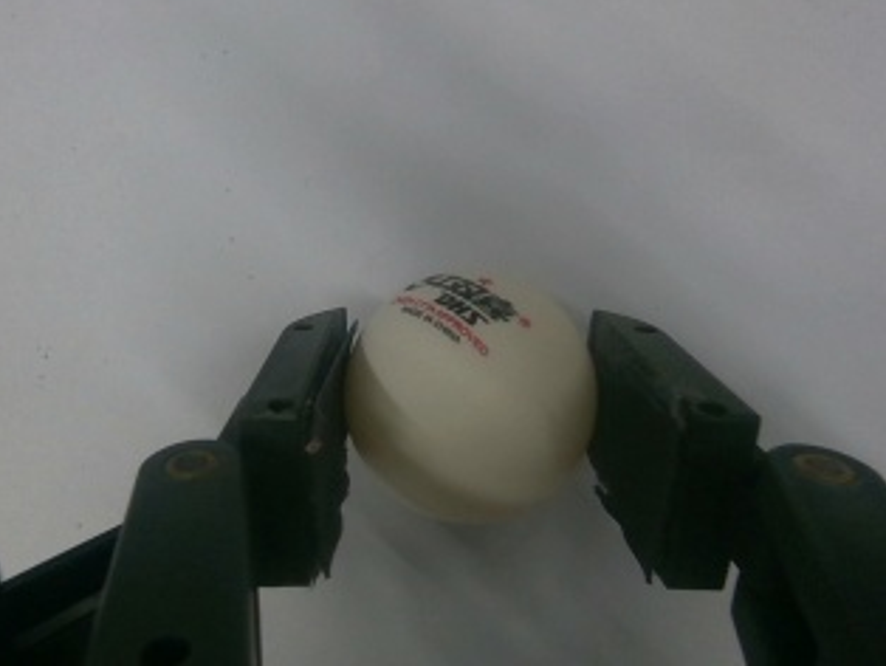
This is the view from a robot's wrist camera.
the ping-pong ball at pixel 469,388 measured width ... 3.6 cm
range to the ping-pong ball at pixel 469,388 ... 8.0 cm
